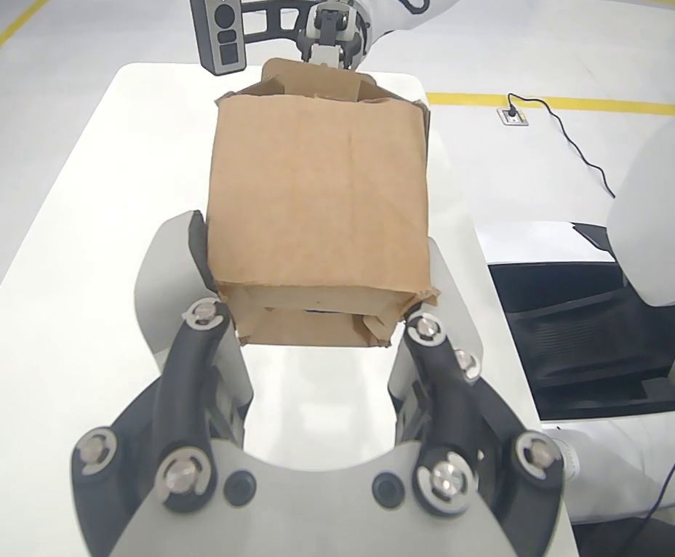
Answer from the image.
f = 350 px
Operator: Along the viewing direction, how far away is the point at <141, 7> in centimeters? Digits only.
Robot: 197.6
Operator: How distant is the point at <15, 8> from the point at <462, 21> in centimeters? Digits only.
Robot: 305.4
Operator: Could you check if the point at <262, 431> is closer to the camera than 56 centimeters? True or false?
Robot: True.
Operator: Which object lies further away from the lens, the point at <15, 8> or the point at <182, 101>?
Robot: point at <15, 8>
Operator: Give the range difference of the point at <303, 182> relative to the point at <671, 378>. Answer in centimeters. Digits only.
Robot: -51.7
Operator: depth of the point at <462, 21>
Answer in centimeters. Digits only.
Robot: 209.2
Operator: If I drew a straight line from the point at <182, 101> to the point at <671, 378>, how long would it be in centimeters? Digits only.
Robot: 100.1
